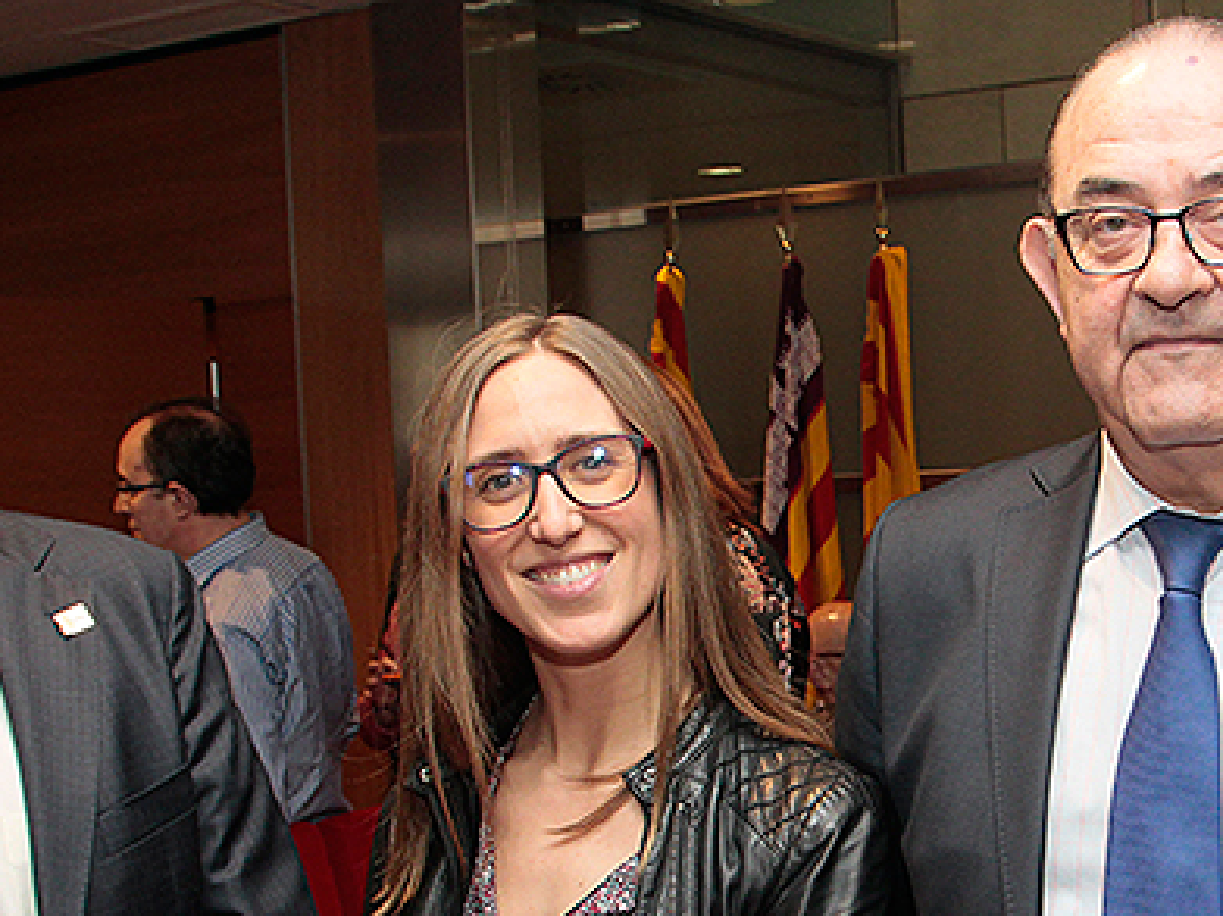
<question>What is the distance between the man in background wearing glasses near (248, 592) and the suit lapel near (1033, 683), measured point to point, in feet?</question>
<answer>About 6.5ft, straight-line.</answer>
<question>Which of these two is further from the camera: the man in background wearing glasses near (248, 592), the suit lapel near (1033, 683)?</question>
<answer>The more distant is the man in background wearing glasses.</answer>
<question>Ranking the spot at (154, 670) and the spot at (830, 273) by distance from the camera, which comes out farther?</question>
<answer>I'd go with the spot at (830, 273).</answer>
